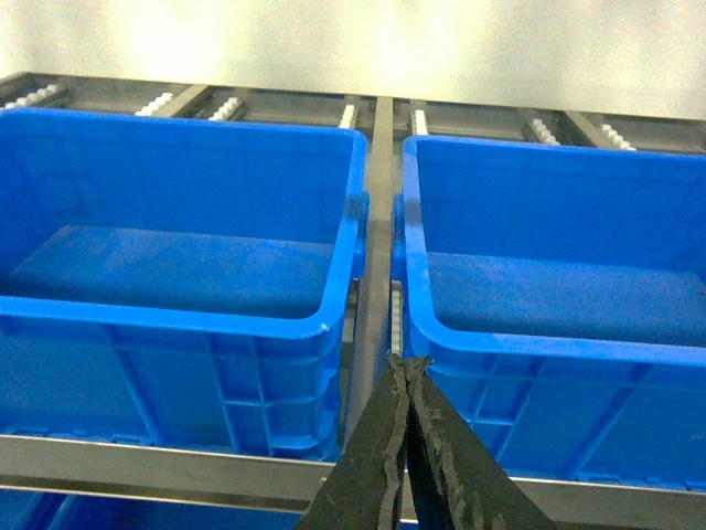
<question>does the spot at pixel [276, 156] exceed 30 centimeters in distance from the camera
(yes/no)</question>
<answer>Yes</answer>
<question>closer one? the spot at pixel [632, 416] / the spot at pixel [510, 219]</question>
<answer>The spot at pixel [632, 416]</answer>
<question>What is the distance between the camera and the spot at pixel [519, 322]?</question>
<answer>50.1 centimeters</answer>
